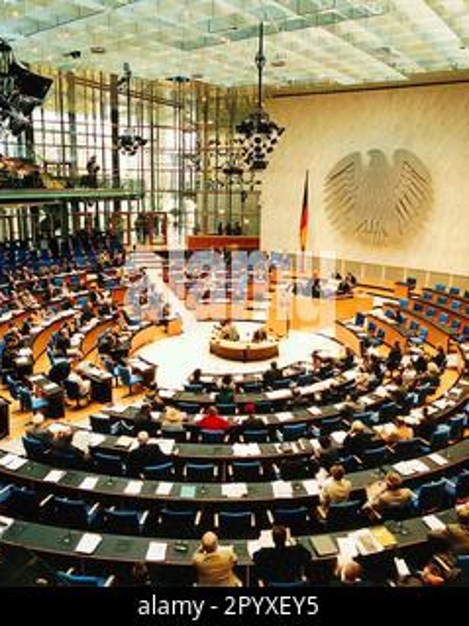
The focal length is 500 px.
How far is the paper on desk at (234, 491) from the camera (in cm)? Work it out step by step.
Endpoints: (220, 490), (248, 490)
Physical span: about 39.7 cm
Apparent span = 248 - 220 = 28 px
Distance = focal length * physical span / apparent span = 500 * 39.7 / 28 = 708.9 cm
